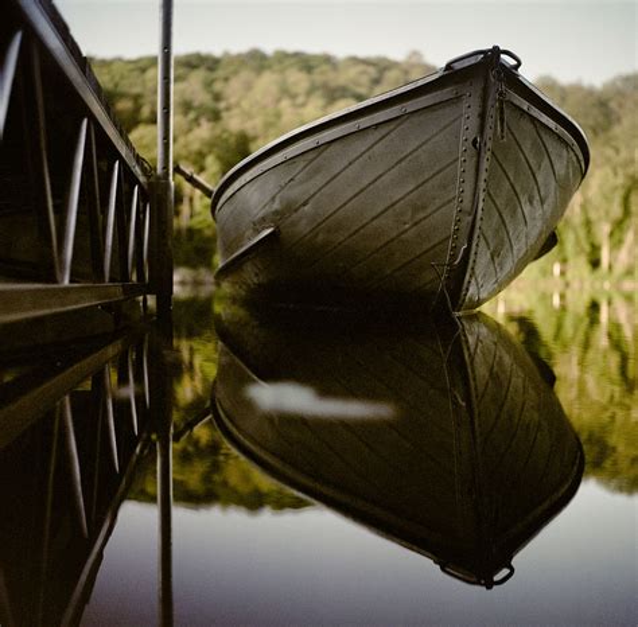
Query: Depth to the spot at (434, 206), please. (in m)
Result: The camera is 3.658 metres from the spot at (434, 206).
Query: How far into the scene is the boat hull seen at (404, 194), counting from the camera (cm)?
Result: The boat hull seen at (404, 194) sits about 370.2 centimetres away.
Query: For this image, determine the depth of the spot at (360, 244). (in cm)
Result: It's roughly 395.2 centimetres from the lens.
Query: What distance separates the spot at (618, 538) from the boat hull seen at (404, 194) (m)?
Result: 2.058 metres
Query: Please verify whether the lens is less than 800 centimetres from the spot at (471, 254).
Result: Yes.
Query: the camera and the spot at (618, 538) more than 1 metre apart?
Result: Yes.
